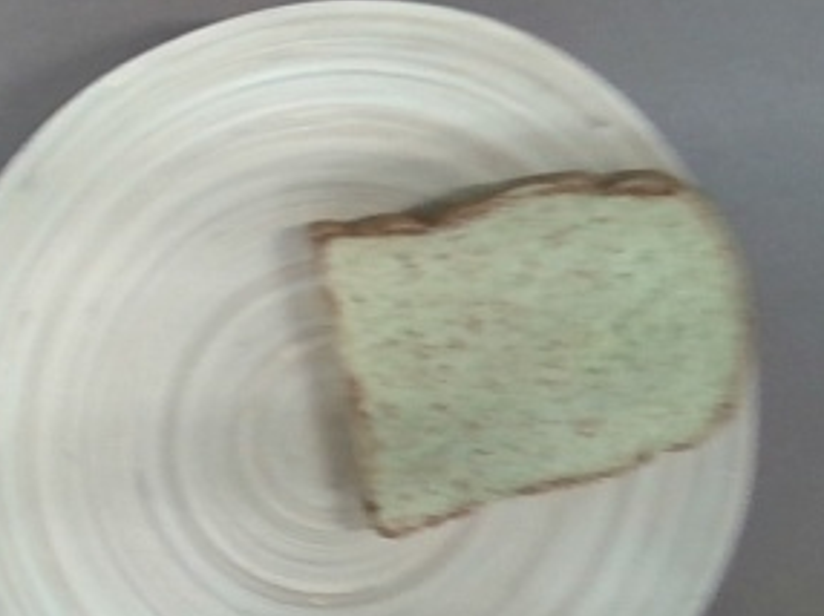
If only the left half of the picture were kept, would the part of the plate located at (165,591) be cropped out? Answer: no
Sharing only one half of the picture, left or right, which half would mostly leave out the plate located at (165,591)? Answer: right
